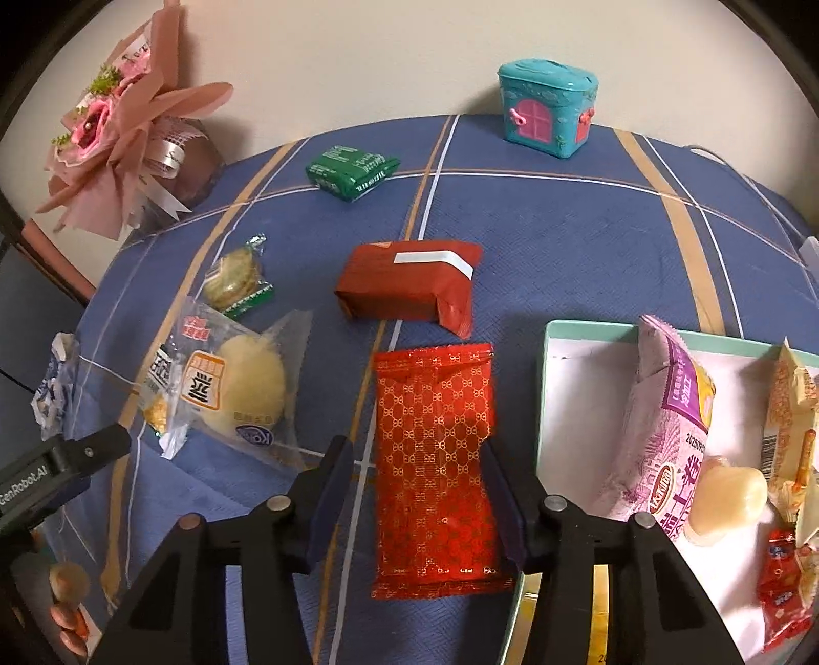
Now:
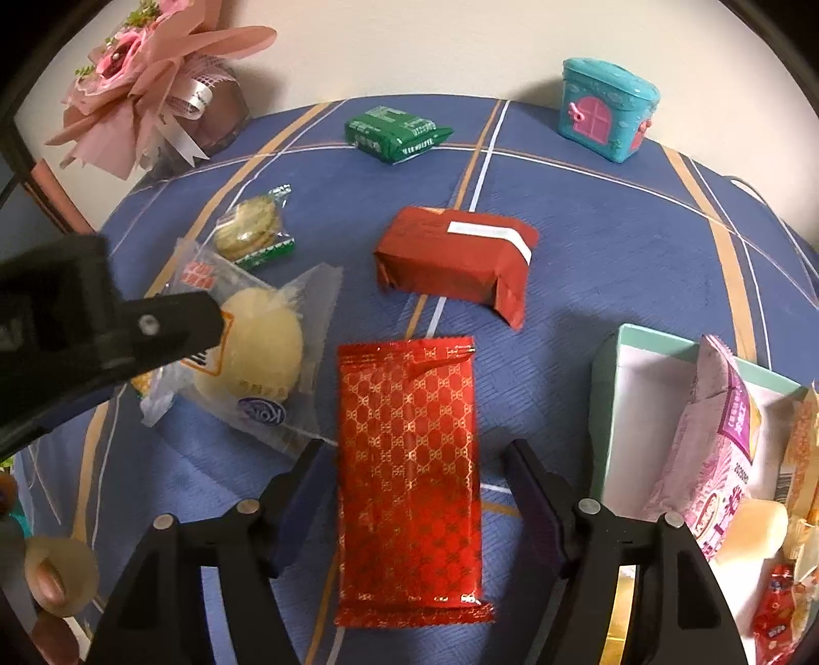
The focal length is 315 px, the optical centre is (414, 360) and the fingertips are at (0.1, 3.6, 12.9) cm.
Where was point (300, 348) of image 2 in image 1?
[282, 382]
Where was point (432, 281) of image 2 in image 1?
[386, 309]
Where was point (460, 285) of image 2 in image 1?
[409, 308]
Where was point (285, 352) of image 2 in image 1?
[270, 386]
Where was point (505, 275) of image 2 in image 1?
[445, 294]
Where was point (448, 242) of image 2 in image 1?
[394, 272]
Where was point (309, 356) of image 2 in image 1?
[290, 388]
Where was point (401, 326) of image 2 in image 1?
[367, 350]
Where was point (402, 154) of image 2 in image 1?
[357, 191]
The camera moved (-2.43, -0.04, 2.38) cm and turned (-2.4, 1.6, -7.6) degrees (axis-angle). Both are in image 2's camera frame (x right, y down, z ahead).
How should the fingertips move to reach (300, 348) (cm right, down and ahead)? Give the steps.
In image 1: (282, 382)
Lens distortion: too large to triangulate
Depth by eye ~ 12.2 cm
Right of the camera ~ -4.6 cm
Down from the camera ~ -0.5 cm
Offset = (right, down, depth) - fingertips = (-4.6, -0.5, 12.2) - (0.1, 3.6, 12.9) = (-4.7, -4.1, -0.7) cm
Between the fingers? no
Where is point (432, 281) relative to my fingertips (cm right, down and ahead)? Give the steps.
In image 1: (386, 309)
Lens distortion: small
Corrected for the turn = (386, 309) rotated by (2.4, -1.6, 7.6) degrees = (385, 291)
Parallax in x = 385 - 432 = -47 px
Pixels from centre = 385 - 414 = -29 px
Depth = (focal length * move right - pixels from centre * move ahead) / parallax = (315 * (-2.43) - (-29) * 2.38) / (-47) = (-765.45 - (-69.02)) / (-47) = -696.43 / (-47) = 14.8 cm
Right of the camera = (x - centre x) * depth / focal length = (432 - 414) * 14.8 / 315 = 0.8 cm
Down from the camera = (y - centre y) * depth / focal length = (281 - 360) * 14.8 / 315 = -3.7 cm
Offset = (right, down, depth) - fingertips = (0.8, -3.7, 14.8) - (0.1, 3.6, 12.9) = (0.7, -7.3, 1.9) cm
Between the fingers? no
